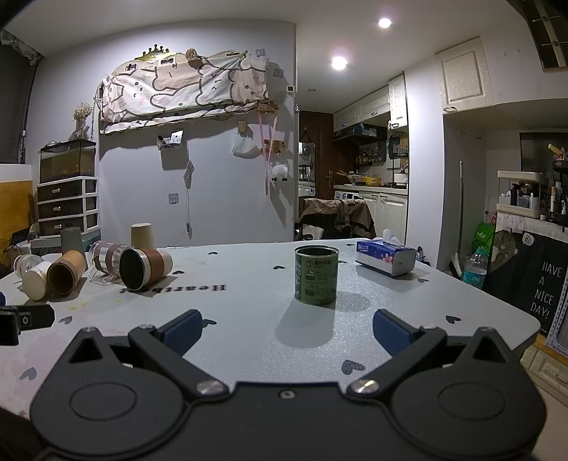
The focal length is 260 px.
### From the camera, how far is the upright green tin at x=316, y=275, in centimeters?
approx. 42.2 centimeters

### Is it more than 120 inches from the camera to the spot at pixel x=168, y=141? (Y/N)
N

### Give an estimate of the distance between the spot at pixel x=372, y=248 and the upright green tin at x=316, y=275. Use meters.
approx. 0.219 meters

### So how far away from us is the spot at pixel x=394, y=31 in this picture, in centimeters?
approx. 120.3 centimeters

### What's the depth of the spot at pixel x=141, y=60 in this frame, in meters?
approx. 1.073 meters

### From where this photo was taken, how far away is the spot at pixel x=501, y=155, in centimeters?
approx. 147.9 centimeters

